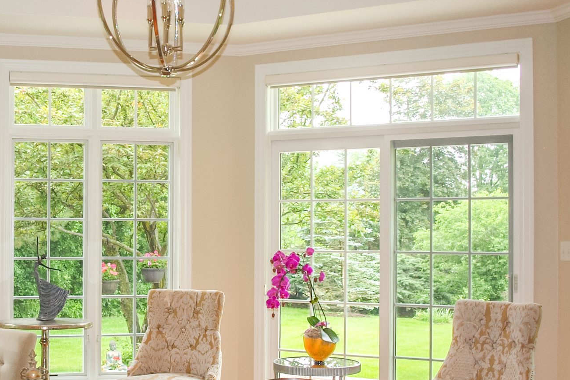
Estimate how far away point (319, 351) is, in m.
4.805
